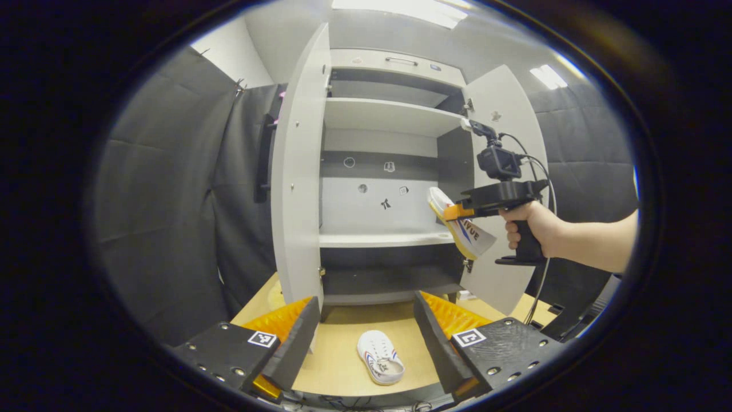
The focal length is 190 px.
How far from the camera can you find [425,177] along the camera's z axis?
2.402 feet

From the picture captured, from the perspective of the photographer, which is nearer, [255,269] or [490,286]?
[490,286]

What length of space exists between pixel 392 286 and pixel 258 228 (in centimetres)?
67.8

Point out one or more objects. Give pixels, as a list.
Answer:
- table (337, 360)

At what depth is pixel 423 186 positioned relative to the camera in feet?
2.413

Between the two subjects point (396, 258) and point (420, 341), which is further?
point (396, 258)

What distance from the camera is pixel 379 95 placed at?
63.7cm

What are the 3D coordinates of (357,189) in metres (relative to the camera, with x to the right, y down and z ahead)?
(-0.035, -0.078, 0.694)

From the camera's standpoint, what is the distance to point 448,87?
506mm

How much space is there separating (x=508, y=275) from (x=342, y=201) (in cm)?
61.8

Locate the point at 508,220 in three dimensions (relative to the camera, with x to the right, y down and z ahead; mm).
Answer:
(223, 22, 222)

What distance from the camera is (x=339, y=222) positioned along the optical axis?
0.698 m

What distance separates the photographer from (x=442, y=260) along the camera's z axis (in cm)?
67.6

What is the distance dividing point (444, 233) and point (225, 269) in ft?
3.630

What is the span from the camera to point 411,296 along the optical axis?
489mm

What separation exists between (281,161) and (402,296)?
1.700 feet

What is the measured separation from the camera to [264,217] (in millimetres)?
782

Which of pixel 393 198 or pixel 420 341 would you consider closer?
pixel 420 341
